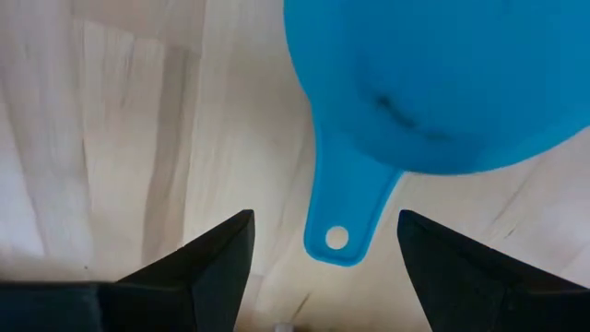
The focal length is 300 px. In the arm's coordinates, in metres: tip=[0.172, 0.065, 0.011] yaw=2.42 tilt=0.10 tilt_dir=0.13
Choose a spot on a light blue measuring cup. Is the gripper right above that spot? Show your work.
Light blue measuring cup: at (445, 82)
Where the gripper would land: (324, 196)
Gap right in the image ~ 0.041 m
Gap up in the image ~ 0.048 m
Image right, in the arm's axes = (cos(yaw), sin(yaw)) = (cos(2.42), sin(2.42)) = (-0.751, 0.661)
Image up, in the arm's axes = (-sin(yaw), cos(yaw)) = (-0.661, -0.751)
Move = gap right * image right + gap up * image up = 0.041 * (-0.751, 0.661) + 0.048 * (-0.661, -0.751) = (-0.063, -0.009) m
Target = tip + move = (0.172, 0.065) + (-0.063, -0.009) = (0.109, 0.056) m
Length of the move = sqrt((-0.063)**2 + (-0.009)**2) = 0.064 m
Lined up (within 0.02 m)? 0.064 >= 0.02, so no
